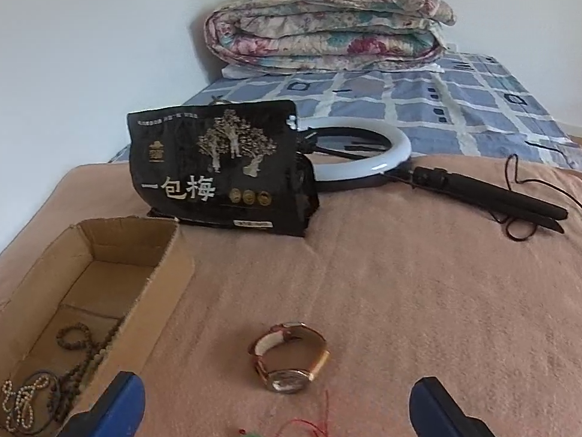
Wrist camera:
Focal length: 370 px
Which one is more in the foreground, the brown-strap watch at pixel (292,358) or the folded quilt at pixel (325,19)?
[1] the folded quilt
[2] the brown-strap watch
2
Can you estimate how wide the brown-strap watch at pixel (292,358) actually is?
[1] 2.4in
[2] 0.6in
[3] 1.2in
1
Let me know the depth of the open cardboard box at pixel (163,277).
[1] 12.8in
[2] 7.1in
1
